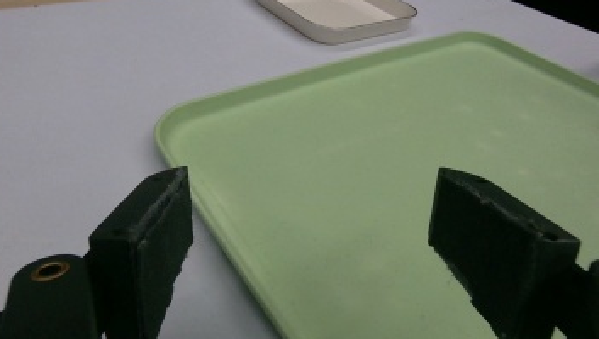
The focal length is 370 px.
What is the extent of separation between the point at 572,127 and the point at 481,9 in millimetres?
282

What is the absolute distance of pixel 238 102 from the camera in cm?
26.2

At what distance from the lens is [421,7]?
49.2 cm

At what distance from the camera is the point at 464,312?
173 millimetres

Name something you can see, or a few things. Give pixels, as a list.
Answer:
- green tray [430,185]

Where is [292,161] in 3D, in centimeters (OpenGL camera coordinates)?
(-0.5, 0.5, -23.1)

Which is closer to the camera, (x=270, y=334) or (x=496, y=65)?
(x=270, y=334)

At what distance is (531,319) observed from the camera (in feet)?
0.240

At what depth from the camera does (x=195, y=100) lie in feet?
0.804

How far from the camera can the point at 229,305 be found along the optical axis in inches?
6.32

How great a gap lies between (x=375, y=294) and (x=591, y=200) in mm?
172

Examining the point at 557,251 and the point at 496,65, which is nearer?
the point at 557,251

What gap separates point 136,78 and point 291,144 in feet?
0.457

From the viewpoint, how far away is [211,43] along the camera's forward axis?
341 millimetres

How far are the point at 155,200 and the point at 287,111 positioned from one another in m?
0.200

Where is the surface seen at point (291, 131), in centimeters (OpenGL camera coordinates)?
(-0.6, 2.6, -25.3)

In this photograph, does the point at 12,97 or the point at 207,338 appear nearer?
the point at 207,338

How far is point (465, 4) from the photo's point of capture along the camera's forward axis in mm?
527
